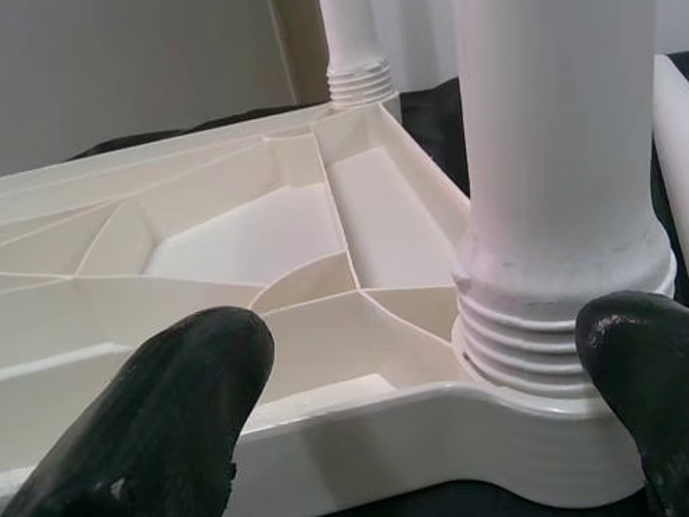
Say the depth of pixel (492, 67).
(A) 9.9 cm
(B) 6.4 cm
(A)
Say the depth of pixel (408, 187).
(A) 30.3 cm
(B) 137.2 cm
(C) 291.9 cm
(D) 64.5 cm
(A)
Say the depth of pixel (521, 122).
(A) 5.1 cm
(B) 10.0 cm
(B)
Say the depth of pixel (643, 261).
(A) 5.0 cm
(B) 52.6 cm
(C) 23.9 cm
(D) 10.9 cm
(D)
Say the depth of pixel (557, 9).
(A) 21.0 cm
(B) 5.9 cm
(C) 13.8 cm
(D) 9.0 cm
(D)
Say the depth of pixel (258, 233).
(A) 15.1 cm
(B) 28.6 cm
(B)
